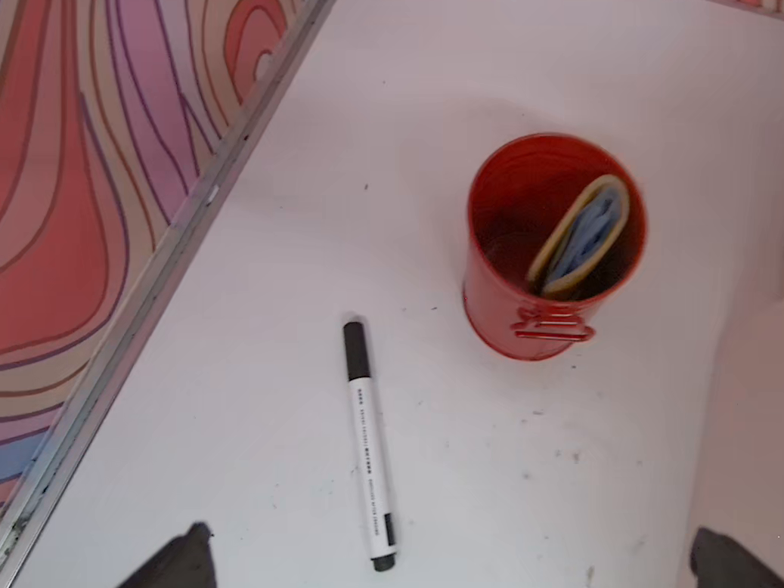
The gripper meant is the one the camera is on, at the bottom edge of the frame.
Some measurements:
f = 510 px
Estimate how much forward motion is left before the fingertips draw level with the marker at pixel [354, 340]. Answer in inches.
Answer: 9.2 inches
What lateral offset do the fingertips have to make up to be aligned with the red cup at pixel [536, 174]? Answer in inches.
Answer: Right: 2.2 inches
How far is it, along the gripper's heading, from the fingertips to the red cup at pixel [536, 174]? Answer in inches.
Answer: 9.1 inches
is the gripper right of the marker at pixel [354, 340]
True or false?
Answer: True
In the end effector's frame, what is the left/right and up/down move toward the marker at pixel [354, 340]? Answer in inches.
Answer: Left: 2.4 inches, then down: 4.2 inches
